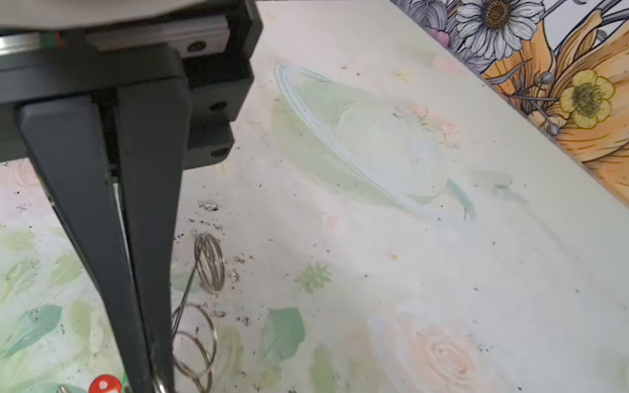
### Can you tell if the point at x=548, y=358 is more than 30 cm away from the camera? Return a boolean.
true

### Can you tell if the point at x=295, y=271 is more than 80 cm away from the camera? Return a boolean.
false

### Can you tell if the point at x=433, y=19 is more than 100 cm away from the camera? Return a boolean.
false

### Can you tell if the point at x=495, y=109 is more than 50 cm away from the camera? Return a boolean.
true

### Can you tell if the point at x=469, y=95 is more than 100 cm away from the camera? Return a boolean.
false

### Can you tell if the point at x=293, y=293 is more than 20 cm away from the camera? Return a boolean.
true

